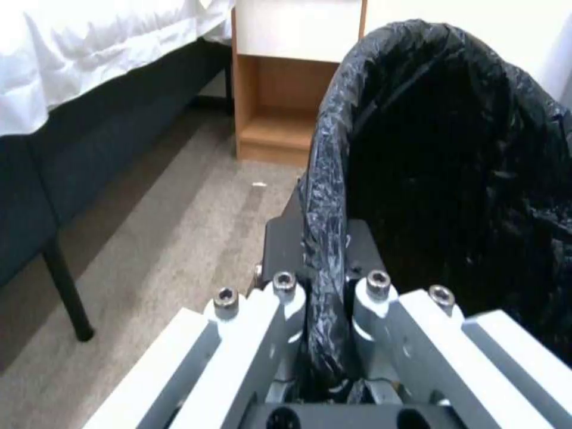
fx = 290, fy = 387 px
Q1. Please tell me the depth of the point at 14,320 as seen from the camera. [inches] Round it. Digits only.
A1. 23

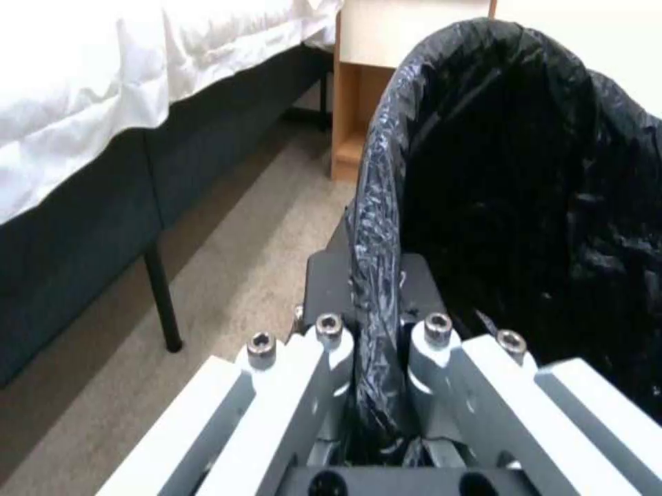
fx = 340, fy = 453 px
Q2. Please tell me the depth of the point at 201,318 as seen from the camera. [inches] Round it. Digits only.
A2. 26

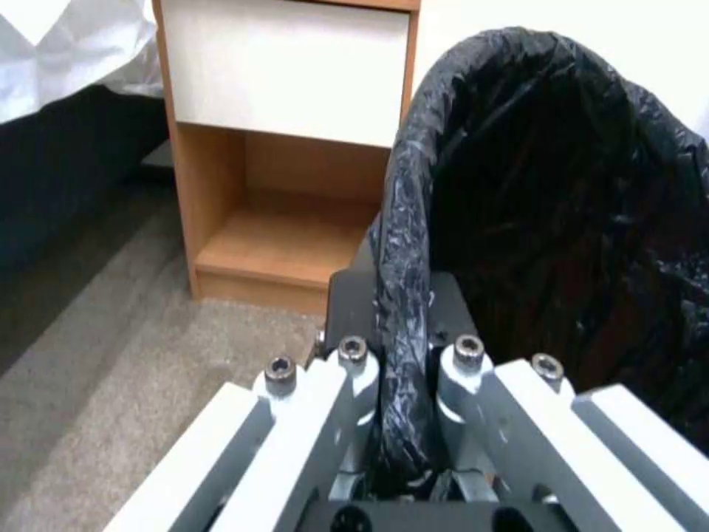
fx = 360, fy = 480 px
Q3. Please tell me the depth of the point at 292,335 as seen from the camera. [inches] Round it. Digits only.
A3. 27

